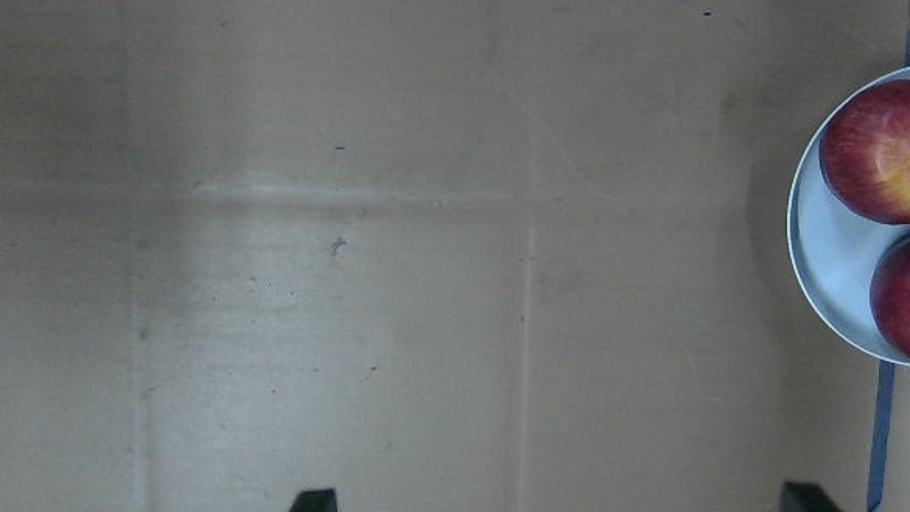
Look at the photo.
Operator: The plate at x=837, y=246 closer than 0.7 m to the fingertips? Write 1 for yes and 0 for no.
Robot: 1
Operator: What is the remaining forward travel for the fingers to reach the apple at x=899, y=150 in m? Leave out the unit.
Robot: 0.225
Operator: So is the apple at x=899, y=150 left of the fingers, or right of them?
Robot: right
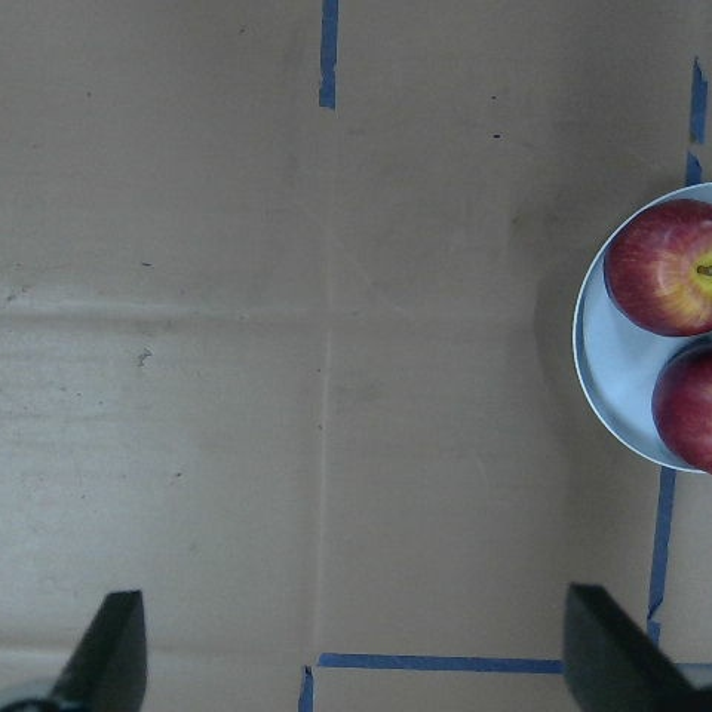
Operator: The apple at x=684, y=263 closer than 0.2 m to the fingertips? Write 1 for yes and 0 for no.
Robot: 0
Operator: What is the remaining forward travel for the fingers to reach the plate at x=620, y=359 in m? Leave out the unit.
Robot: 0.289
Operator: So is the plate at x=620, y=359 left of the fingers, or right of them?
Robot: right
